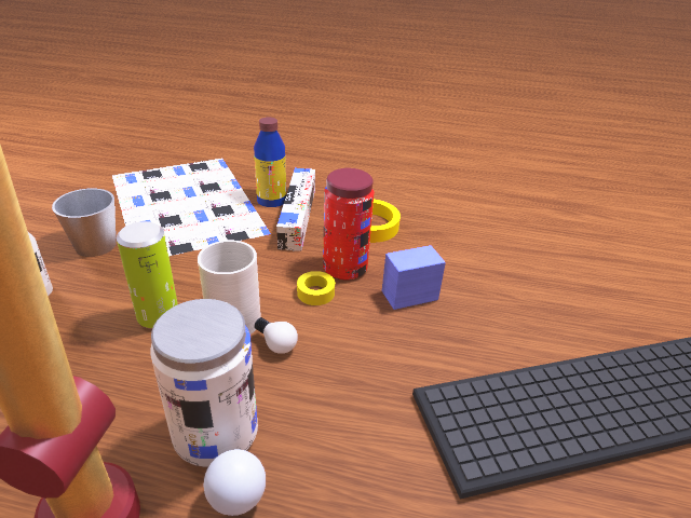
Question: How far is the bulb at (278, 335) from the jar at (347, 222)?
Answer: 7.1 in

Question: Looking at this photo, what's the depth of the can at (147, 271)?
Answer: 24.7 in

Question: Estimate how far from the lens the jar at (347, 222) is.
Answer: 28.2 in

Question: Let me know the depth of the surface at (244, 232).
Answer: 34.3 in

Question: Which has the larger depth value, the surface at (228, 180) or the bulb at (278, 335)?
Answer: The surface at (228, 180)

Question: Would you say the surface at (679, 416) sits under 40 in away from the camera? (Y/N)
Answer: Y

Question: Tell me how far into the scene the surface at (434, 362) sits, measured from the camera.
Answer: 26.0 in

